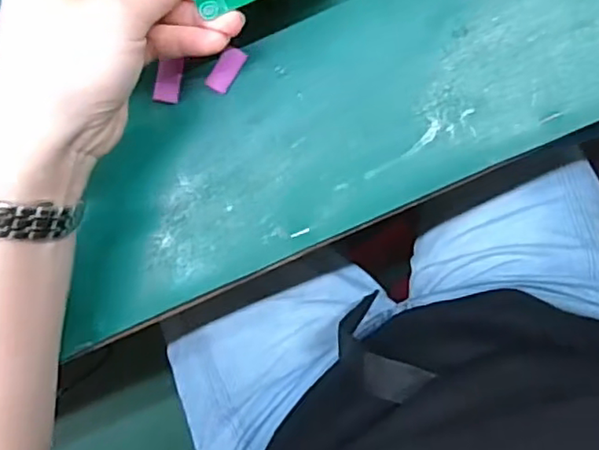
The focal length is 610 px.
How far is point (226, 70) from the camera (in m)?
0.32
